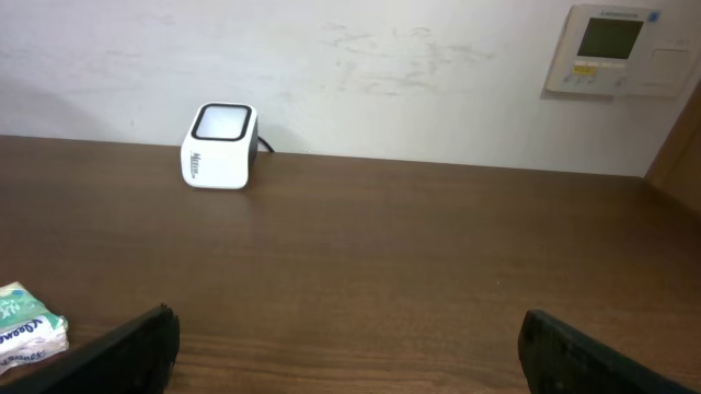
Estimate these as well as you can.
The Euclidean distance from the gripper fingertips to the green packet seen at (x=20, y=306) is 0.293 meters.
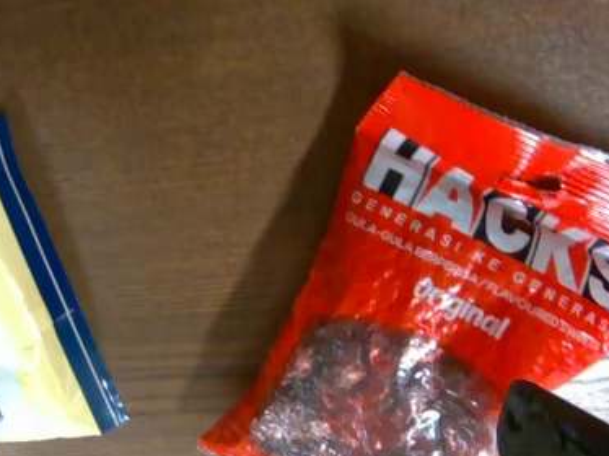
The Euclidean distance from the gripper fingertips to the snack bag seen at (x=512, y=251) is 0.103 meters.
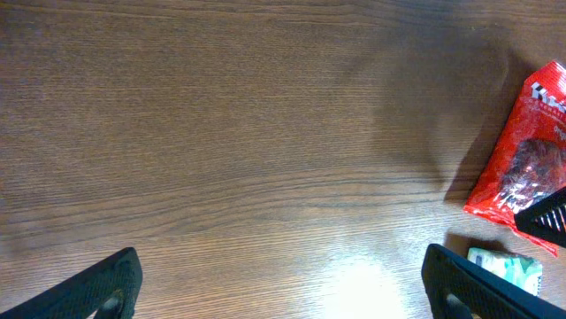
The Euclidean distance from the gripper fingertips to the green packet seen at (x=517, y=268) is 0.307 meters.
